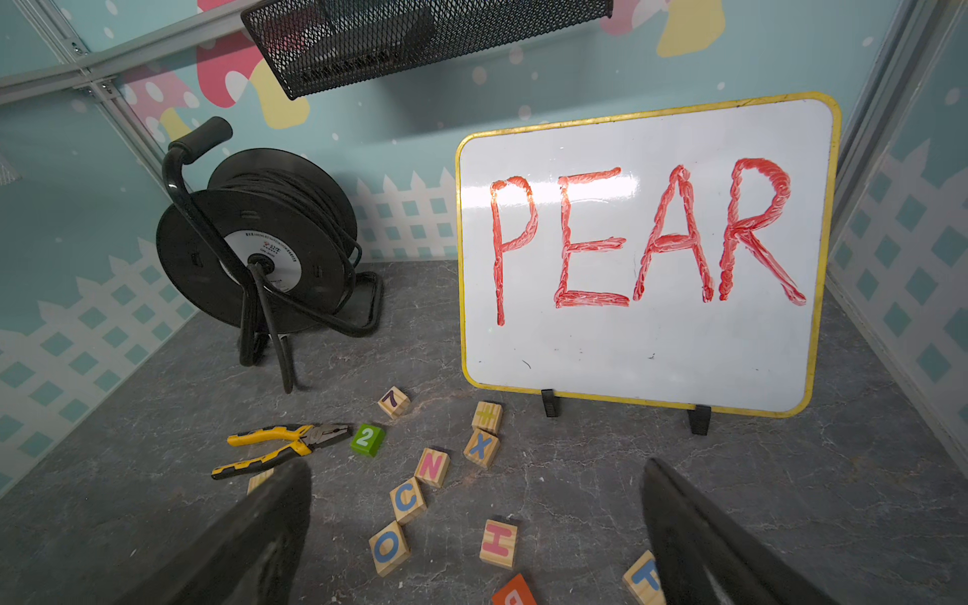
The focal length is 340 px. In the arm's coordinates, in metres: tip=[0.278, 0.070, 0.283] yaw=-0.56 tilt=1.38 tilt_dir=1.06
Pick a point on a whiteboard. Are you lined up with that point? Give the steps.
Whiteboard: pixel (677, 349)
Going straight down, the gripper lands: below the picture
Gap right in the picture ≈ 0.170 m
Gap up in the picture ≈ 0.205 m
Picture right, in the arm's axes = (cos(yaw), sin(yaw)) = (cos(-0.56), sin(-0.56)) = (0.847, -0.531)
Picture up, in the arm's axes = (-sin(yaw), cos(yaw)) = (0.531, 0.847)
Move = gap right × picture right + gap up × picture up = 0.170 × (0.847, -0.531) + 0.205 × (0.531, 0.847) = (0.253, 0.083) m
Target = tip + move = (0.278, 0.070) + (0.253, 0.083) = (0.531, 0.153) m
Distance to move = √(0.253² + 0.083²) = 0.266 m
Lined up (within 0.02 m)? 0.266 ≥ 0.02, so no
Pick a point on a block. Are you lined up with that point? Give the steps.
Block: pixel (388, 545)
Going straight down, the gripper lands: below the picture
Gap right in the picture ≈ -0.143 m
Gap up in the picture ≈ 0.074 m
Picture right, in the arm's axes = (cos(yaw), sin(yaw)) = (cos(-0.56), sin(-0.56)) = (0.847, -0.531)
Picture up, in the arm's axes = (-sin(yaw), cos(yaw)) = (0.531, 0.847)
Move = gap right × picture right + gap up × picture up = -0.143 × (0.847, -0.531) + 0.074 × (0.531, 0.847) = (-0.082, 0.139) m
Target = tip + move = (0.278, 0.070) + (-0.082, 0.139) = (0.196, 0.209) m
Distance to move = √((-0.082)² + 0.139²) = 0.161 m
Lined up (within 0.02 m)? 0.161 ≥ 0.02, so no
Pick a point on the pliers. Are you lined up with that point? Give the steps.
Pliers: pixel (307, 437)
Going straight down, the gripper lands: below the picture
Gap right in the picture ≈ -0.276 m
Gap up in the picture ≈ 0.189 m
Picture right, in the arm's axes = (cos(yaw), sin(yaw)) = (cos(-0.56), sin(-0.56)) = (0.847, -0.531)
Picture up, in the arm's axes = (-sin(yaw), cos(yaw)) = (0.531, 0.847)
Move = gap right × picture right + gap up × picture up = -0.276 × (0.847, -0.531) + 0.189 × (0.531, 0.847) = (-0.133, 0.307) m
Target = tip + move = (0.278, 0.070) + (-0.133, 0.307) = (0.145, 0.377) m
Distance to move = √((-0.133)² + 0.307²) = 0.335 m
Lined up (within 0.02 m)? 0.335 ≥ 0.02, so no
